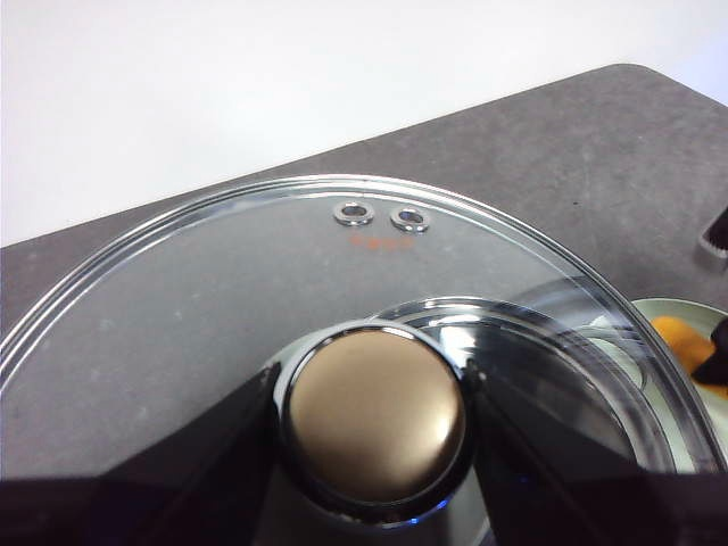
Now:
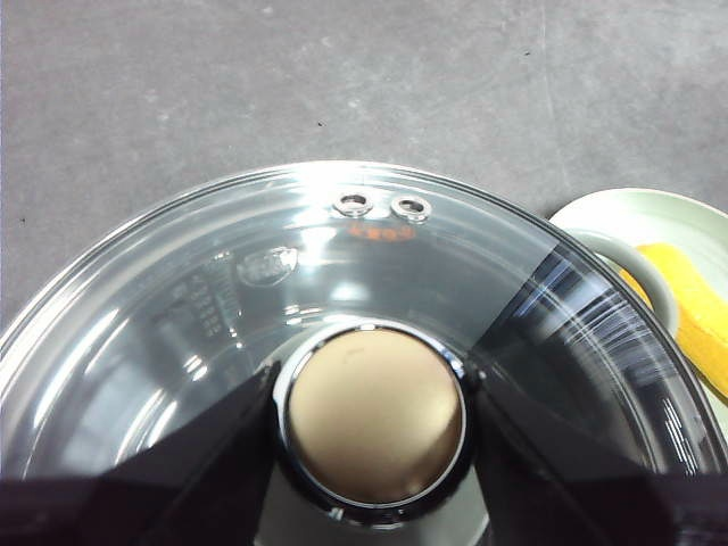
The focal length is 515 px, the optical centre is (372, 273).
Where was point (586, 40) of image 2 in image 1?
[621, 190]
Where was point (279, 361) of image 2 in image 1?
on the gripper
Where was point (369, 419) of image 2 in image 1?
moved
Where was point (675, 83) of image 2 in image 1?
[695, 217]
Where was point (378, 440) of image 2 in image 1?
moved
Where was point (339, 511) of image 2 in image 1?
moved
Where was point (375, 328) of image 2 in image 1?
moved
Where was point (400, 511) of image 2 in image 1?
moved
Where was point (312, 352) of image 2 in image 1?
moved
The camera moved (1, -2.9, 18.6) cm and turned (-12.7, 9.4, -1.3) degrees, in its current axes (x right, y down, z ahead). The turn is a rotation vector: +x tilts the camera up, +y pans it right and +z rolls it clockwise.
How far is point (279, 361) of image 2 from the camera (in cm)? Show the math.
In image 1: it moves with the camera, so can't triangulate
Depth ≈ 13.1 cm
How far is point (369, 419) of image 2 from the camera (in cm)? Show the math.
In image 1: it moved, so can't triangulate
Depth ≈ 10.5 cm
